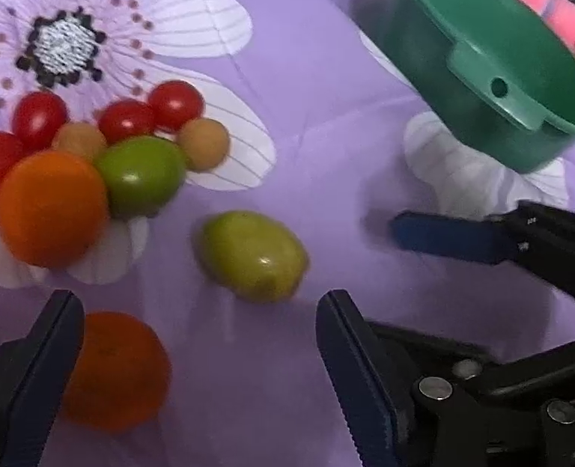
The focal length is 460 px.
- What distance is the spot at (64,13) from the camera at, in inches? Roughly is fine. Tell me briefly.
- The spot at (64,13) lies at roughly 8 inches from the camera.
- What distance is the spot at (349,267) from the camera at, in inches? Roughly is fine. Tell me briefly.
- The spot at (349,267) lies at roughly 9 inches from the camera.
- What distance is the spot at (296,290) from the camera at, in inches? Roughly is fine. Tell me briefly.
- The spot at (296,290) lies at roughly 7 inches from the camera.
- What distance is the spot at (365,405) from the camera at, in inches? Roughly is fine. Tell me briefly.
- The spot at (365,405) lies at roughly 3 inches from the camera.
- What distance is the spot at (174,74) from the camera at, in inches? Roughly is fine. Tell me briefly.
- The spot at (174,74) lies at roughly 9 inches from the camera.
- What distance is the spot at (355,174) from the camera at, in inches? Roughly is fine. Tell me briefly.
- The spot at (355,174) lies at roughly 10 inches from the camera.
